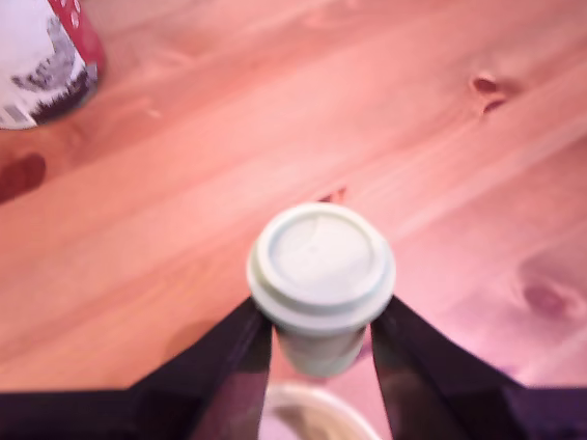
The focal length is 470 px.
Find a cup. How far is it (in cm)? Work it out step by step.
Location: (320, 269)
Edges: (253, 248), (373, 319)
Span in the image = √((373 − 253)² + (319 − 248)²) = 139 px
Actual span ≈ 3.0 cm
Distance from the camera = focal length × actual span / span in the image = 470 × 3.0 / 139 = 10.1 cm
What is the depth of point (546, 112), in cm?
32.0
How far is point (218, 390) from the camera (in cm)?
7.8
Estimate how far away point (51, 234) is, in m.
0.282
